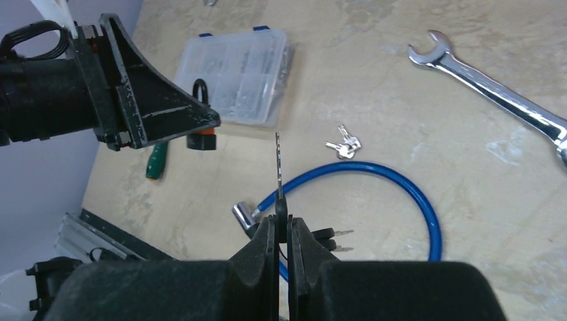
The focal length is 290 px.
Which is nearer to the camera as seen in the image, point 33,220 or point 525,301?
point 525,301

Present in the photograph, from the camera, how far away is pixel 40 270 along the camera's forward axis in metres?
0.397

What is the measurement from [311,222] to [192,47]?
0.352m

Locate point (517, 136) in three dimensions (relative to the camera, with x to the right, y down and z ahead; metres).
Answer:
(0.226, -0.023, 0.274)

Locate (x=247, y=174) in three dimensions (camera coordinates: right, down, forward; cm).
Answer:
(-5.3, 2.1, 43.4)

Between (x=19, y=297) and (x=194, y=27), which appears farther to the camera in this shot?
(x=194, y=27)

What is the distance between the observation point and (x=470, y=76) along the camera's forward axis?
30.1 centimetres

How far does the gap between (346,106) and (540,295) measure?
0.268 meters

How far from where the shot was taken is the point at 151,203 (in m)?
0.536

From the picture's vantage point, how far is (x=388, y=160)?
0.333 meters

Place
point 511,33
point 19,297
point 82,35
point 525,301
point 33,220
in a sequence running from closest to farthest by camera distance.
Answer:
1. point 82,35
2. point 525,301
3. point 511,33
4. point 19,297
5. point 33,220

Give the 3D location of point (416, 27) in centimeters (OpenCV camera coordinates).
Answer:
(16.0, -16.1, 34.7)

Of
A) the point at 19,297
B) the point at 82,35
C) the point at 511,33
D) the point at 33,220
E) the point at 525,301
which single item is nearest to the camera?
the point at 82,35

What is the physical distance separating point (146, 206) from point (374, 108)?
43.6 centimetres

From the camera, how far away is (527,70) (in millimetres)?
281

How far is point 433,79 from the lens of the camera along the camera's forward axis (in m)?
0.325

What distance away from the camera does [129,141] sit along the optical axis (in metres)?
0.230

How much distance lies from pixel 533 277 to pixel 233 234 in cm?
34.3

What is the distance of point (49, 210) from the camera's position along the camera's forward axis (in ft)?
2.124

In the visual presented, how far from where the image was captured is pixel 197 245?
457 mm

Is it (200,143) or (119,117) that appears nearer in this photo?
(119,117)

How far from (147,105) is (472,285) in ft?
0.848

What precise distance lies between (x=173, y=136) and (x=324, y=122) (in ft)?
0.658
